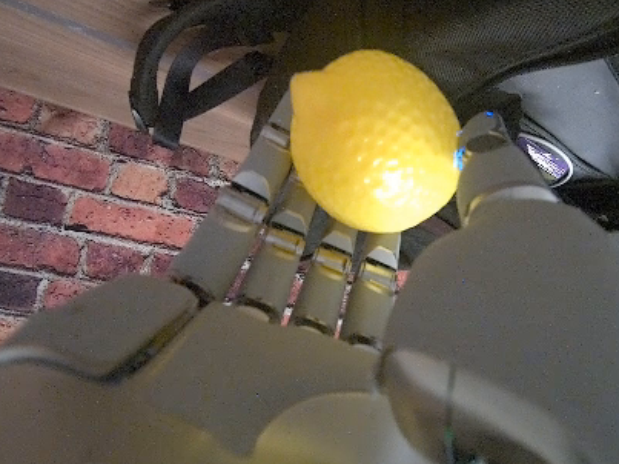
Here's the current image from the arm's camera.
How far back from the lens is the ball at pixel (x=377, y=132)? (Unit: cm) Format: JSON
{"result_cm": 10.2}
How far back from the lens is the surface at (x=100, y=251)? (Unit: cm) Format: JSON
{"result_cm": 62.5}
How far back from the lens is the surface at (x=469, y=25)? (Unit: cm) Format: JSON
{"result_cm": 15.3}
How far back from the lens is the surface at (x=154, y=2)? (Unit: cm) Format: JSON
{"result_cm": 33.6}
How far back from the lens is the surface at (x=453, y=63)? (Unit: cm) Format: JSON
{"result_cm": 17.2}
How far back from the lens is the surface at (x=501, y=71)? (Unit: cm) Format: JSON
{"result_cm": 16.4}
